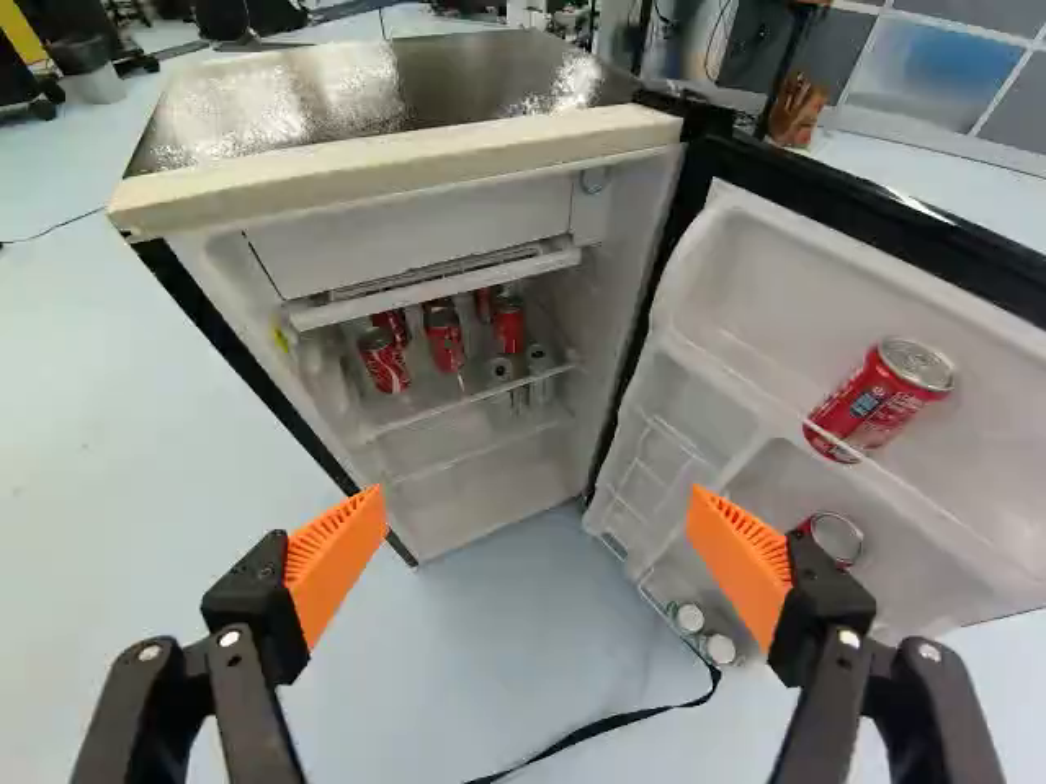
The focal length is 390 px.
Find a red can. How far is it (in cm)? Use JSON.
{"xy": [883, 399], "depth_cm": 28.0}
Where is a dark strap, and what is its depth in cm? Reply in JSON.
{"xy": [615, 719], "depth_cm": 71.2}
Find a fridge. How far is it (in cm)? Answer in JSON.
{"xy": [393, 154], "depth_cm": 28.3}
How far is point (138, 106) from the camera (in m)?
2.57
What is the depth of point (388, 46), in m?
0.46
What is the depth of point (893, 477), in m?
0.31
